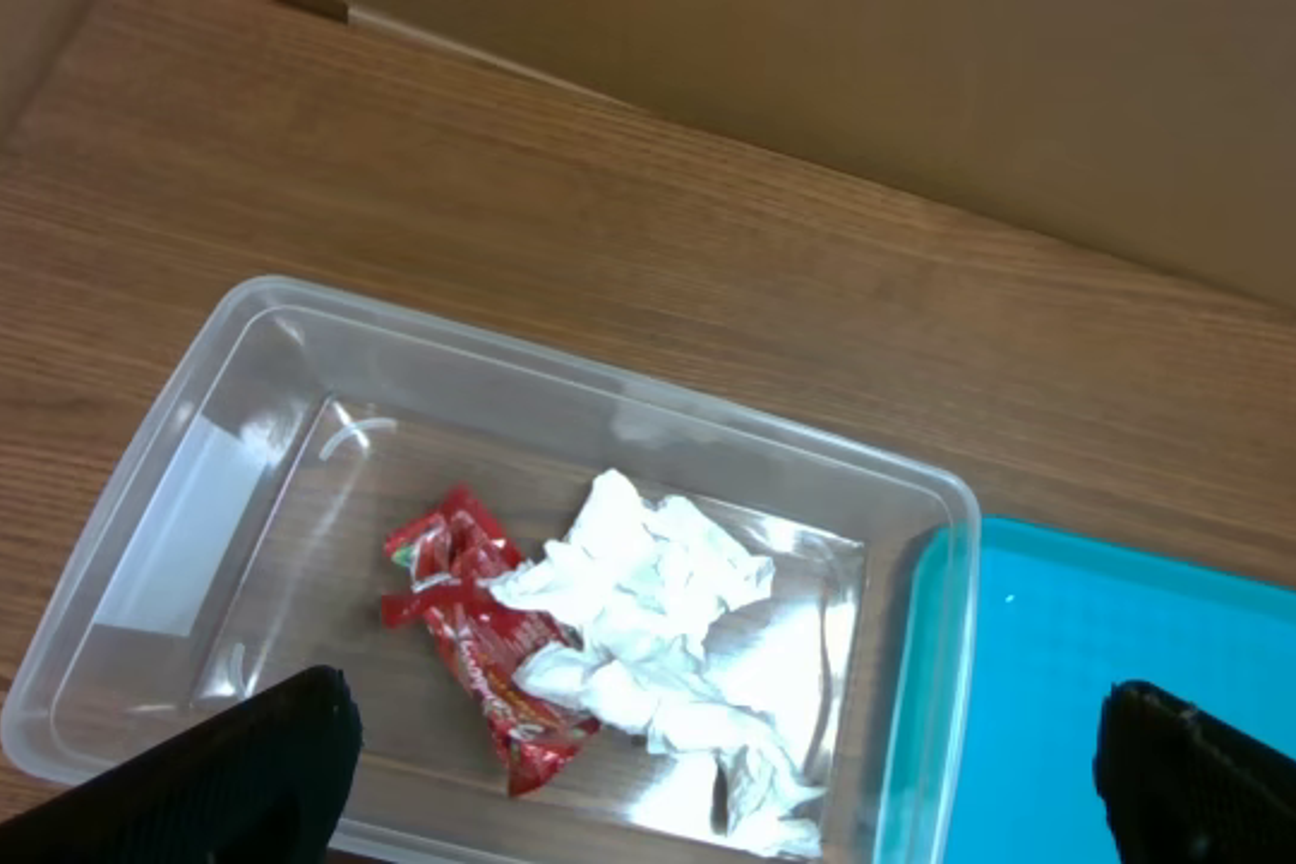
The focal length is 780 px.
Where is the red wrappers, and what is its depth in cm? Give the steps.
Position in the image: (478, 637)
Edge pixels: (405, 523), (575, 753)
Size in pixels = sqrt((575 - 405)^2 + (753 - 523)^2) = 286 px
Real size: about 12.7 cm
Depth = focal length * real size / size in pixels = 780 * 12.7 / 286 = 34.6 cm
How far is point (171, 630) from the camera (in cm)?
32.3
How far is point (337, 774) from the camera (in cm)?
9.2
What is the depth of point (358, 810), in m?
0.34
